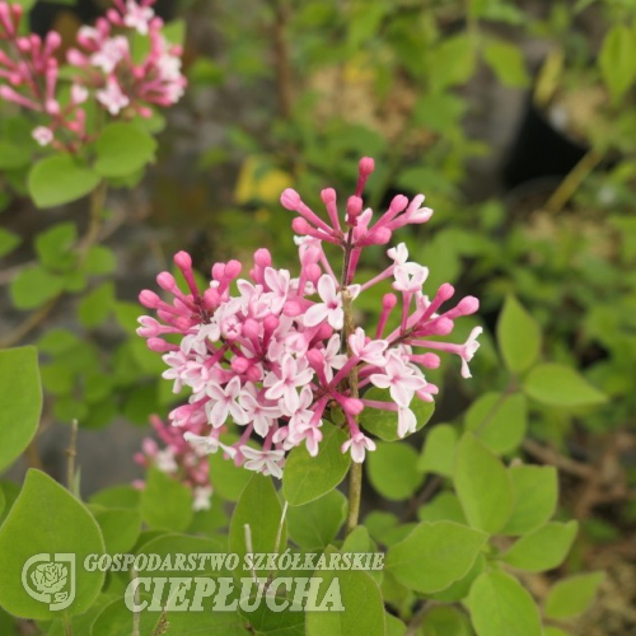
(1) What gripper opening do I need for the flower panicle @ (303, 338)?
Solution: about 8.2 cm
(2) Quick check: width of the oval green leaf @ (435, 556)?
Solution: about 1.9 cm
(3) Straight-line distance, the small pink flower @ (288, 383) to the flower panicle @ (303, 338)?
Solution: about 1.2 cm
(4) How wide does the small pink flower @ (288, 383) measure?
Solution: about 1.2 cm
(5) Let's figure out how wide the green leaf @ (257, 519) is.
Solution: about 1.5 cm
